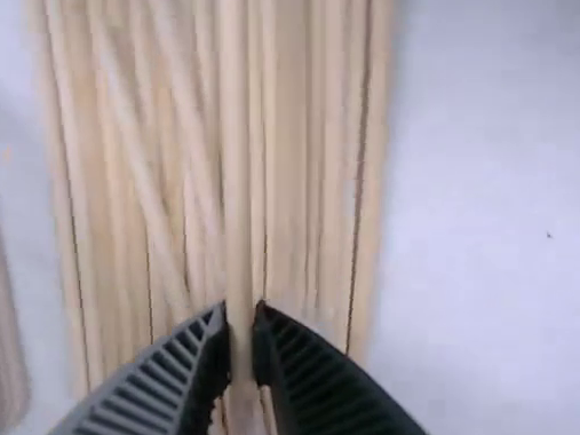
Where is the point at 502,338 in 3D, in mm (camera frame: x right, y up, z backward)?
(58, -33, -146)

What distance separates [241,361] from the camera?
5.17 inches

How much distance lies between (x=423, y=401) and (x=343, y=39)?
4.19 inches

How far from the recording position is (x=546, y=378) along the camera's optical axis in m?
0.148

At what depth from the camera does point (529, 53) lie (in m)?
0.123

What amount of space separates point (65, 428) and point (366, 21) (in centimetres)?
10.2

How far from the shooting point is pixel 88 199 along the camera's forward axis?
139 millimetres

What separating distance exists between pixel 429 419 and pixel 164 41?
0.131 metres

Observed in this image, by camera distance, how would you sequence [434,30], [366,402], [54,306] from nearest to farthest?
[366,402]
[434,30]
[54,306]

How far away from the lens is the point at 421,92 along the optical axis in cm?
12.9

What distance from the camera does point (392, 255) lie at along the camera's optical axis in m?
0.143

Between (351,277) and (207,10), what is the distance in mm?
75

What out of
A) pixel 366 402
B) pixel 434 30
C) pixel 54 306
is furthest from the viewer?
pixel 54 306

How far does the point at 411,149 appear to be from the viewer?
134 millimetres

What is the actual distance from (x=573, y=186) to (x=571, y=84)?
0.081 ft

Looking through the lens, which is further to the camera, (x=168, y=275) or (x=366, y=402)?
(x=168, y=275)

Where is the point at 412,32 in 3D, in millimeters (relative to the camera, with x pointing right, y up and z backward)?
(29, 44, -125)

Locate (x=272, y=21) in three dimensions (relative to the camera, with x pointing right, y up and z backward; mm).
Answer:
(-4, 44, -116)

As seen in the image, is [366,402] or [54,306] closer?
[366,402]

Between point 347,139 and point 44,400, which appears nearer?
point 347,139

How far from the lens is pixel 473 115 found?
0.129 meters

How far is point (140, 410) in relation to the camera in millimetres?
91

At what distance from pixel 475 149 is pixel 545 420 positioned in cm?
8.2
